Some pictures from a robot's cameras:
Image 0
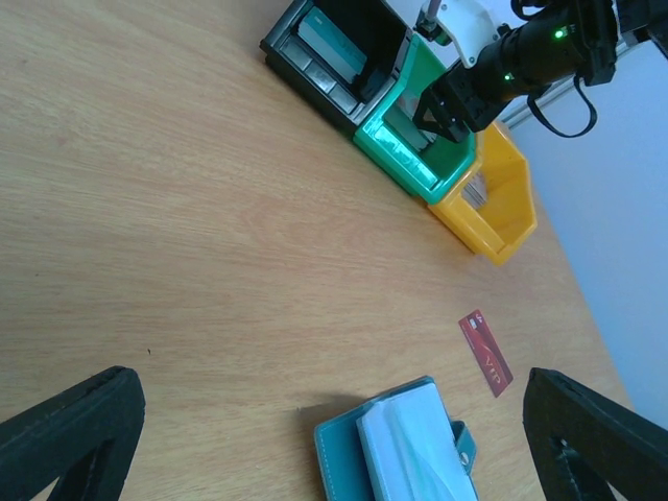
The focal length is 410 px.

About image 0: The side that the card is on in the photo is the right.
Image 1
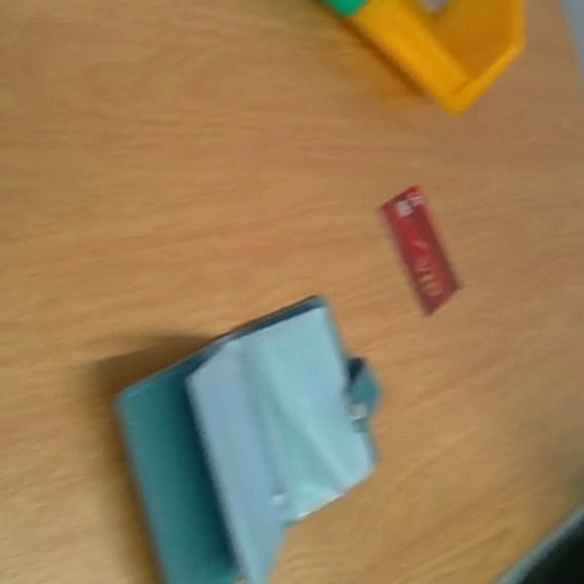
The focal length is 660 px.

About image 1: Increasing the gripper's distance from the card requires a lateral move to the left.
